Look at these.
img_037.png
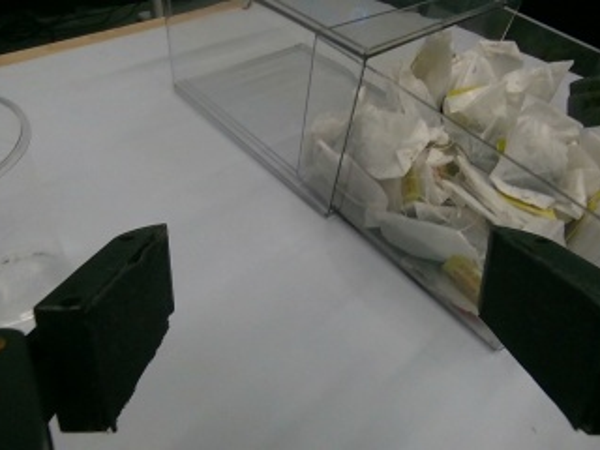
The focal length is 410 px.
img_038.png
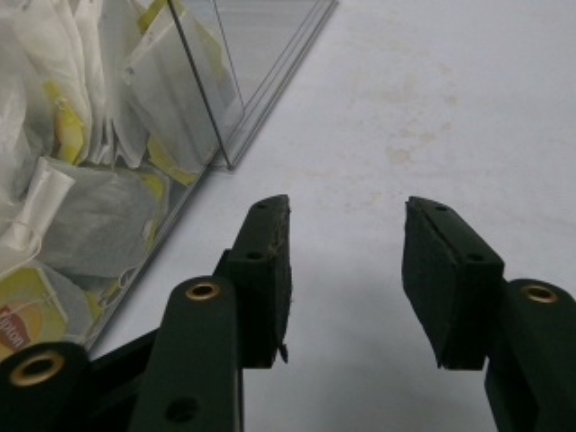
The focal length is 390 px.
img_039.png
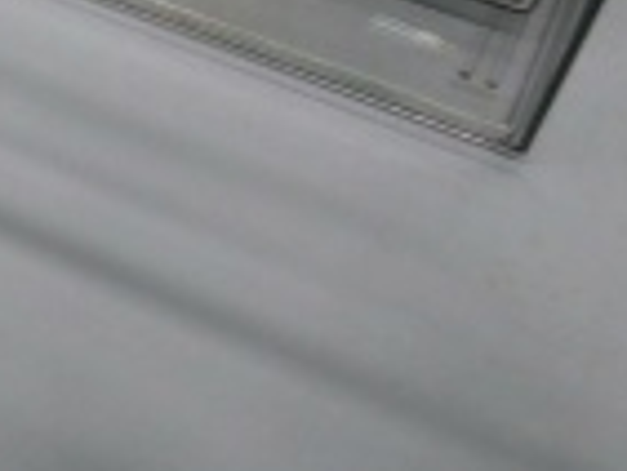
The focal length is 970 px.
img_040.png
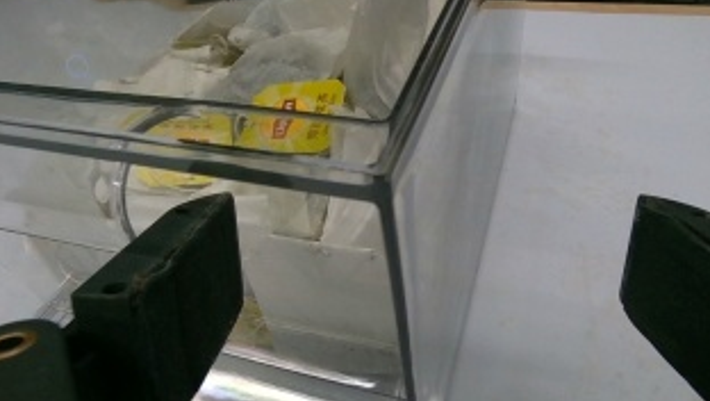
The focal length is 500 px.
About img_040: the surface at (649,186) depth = 197 millimeters
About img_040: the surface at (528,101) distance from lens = 252 millimeters
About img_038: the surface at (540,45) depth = 213 millimeters
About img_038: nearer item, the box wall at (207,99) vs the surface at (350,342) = the surface at (350,342)
